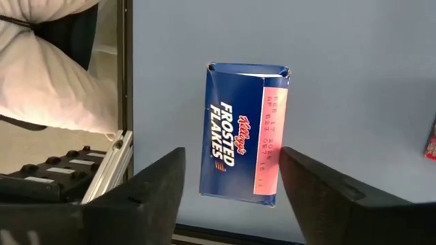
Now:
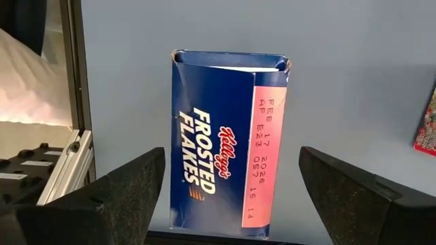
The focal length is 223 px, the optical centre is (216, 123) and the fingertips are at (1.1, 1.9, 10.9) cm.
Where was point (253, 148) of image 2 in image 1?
[262, 132]
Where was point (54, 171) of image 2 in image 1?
[101, 165]
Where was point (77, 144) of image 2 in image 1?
[120, 142]
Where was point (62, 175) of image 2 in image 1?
[108, 167]
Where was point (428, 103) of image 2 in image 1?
out of view
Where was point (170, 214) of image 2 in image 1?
[200, 183]
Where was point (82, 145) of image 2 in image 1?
[124, 143]
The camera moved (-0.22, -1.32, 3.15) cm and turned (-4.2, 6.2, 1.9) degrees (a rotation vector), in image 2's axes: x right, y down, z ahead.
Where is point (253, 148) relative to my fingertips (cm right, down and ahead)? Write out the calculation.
In image 1: (262, 132)
Lens distortion: small
Without the rotation = (262, 132) rotated by (4.2, -6.2, -1.9) degrees = (237, 115)
Disparity in y = 115 - 148 = -33 px
Pixels from centre = 115 - 123 = -8 px
Depth = (focal length · move down - pixels from centre · move ahead) / disparity = (223 · (-1.32) - (-8) · 3.15) / (-33) = (-294.36 - (-25.2)) / (-33) = -269.16 / (-33) = 8.2 cm
Right of the camera = (x - centre x) · depth / focal length = (253 - 216) · 8.2 / 223 = 1.4 cm
Down from the camera = (y - centre y) · depth / focal length = (148 - 123) · 8.2 / 223 = 0.9 cm
From the fingertips = (right, down, depth) - fingertips = (1.4, 0.9, 8.2) - (1.1, 1.9, 10.9) = (0.3, -1.0, -2.7) cm
Between the fingers? no
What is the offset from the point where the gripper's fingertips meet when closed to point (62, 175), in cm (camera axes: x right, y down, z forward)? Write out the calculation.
In image 1: (108, 167)
Lens distortion: small
Without the rotation = (108, 167) rotated by (4.2, -6.2, -1.9) degrees = (79, 156)
Disparity in y = 156 - 175 = -19 px
Pixels from centre = 156 - 123 = 33 px
Depth = (focal length · move down - pixels from centre · move ahead) / disparity = (223 · (-1.32) - 33 · 3.15) / (-19) = (-294.36 - 103.95) / (-19) = -398.31 / (-19) = 21.0 cm
Right of the camera ≈ -14.7 cm
Down from the camera ≈ 5.0 cm
From the fingertips = (right, down, depth) - fingertips = (-14.7, 5.0, 21.0) - (1.1, 1.9, 10.9) = (-15.8, 3.1, 10.1) cm
Between the fingers? no
